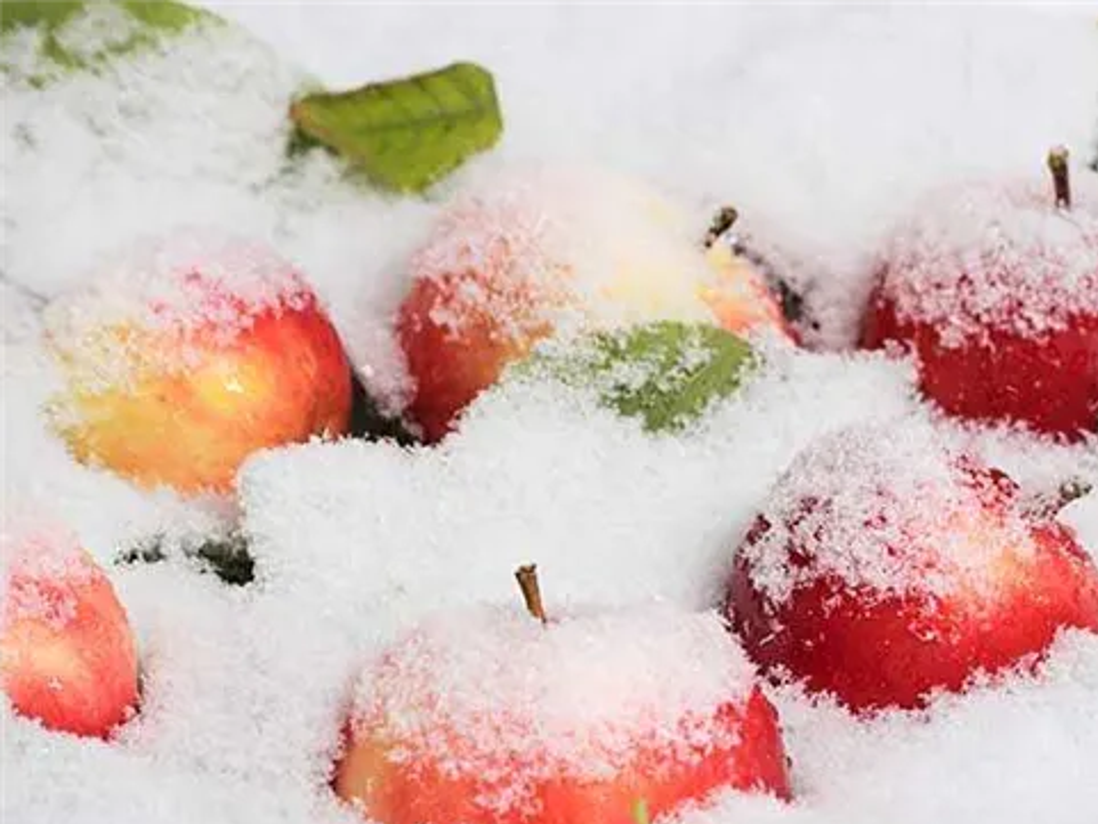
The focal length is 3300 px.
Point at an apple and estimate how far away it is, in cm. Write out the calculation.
Location: (553, 724)
Endpoints: (348, 742), (772, 711)
Span in pixels = sqrt((772 - 348)^2 + (742 - 711)^2) = 425 px
Actual span: about 6.8 cm
Depth = focal length * actual span / span in pixels = 3300 * 6.8 / 425 = 52.8 cm
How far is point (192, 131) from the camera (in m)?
0.676
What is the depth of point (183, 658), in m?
0.567
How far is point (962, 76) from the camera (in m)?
0.738
